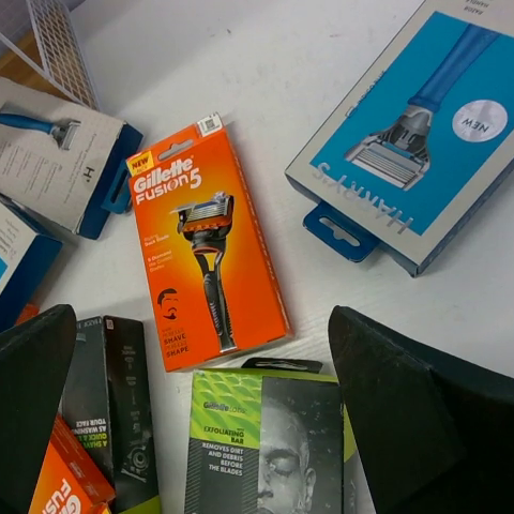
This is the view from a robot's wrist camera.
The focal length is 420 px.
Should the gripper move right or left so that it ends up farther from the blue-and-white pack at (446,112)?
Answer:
Left
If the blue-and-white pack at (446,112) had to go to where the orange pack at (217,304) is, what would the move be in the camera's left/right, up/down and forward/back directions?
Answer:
5.6in to the left; 5.0in down; 1.9in forward
